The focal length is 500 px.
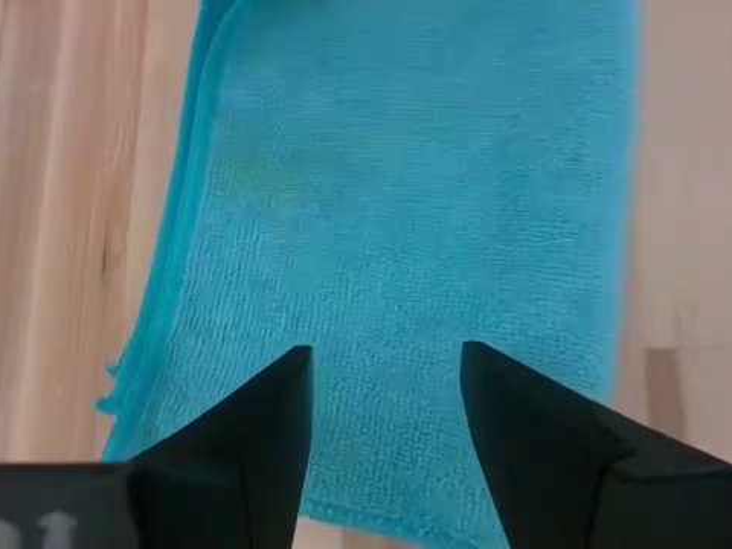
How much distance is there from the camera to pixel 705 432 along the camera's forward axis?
14.5cm

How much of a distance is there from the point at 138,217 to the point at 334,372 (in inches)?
3.94

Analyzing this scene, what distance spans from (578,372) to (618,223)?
4.8 centimetres

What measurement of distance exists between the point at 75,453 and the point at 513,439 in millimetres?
164

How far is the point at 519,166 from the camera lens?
15.9 cm

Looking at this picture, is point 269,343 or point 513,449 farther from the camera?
point 269,343

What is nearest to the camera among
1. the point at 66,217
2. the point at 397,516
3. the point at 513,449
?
the point at 513,449

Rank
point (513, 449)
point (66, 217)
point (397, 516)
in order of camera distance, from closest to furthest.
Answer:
point (513, 449) < point (397, 516) < point (66, 217)

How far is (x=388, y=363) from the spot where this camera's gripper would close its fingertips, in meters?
0.045

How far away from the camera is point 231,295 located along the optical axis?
16.8cm

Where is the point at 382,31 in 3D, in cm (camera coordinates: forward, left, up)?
(17.4, -0.5, 8.5)

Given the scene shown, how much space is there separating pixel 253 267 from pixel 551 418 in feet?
0.390

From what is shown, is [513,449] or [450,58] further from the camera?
[450,58]

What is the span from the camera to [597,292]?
0.150 metres

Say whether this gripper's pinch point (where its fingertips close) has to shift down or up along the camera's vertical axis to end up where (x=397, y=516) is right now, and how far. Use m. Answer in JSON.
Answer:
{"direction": "down", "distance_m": 0.051}

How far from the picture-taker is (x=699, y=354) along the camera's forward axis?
5.84 inches

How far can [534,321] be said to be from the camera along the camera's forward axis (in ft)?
0.491

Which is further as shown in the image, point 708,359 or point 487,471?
point 708,359

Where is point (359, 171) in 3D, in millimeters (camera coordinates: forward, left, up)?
(167, 3, 35)

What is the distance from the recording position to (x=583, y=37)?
164 millimetres

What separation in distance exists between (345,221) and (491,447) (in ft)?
0.310

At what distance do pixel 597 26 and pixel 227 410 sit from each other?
16.7cm

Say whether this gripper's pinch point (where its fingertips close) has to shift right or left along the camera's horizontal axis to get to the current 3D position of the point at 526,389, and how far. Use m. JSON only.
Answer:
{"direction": "right", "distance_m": 0.022}

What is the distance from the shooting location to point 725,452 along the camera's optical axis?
14.3 cm

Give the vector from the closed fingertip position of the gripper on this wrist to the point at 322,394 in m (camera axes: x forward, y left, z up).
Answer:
(0.045, 0.018, -0.017)

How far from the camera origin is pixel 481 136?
0.162 metres

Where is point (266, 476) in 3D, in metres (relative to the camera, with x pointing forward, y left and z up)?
(0.066, 0.014, -0.027)
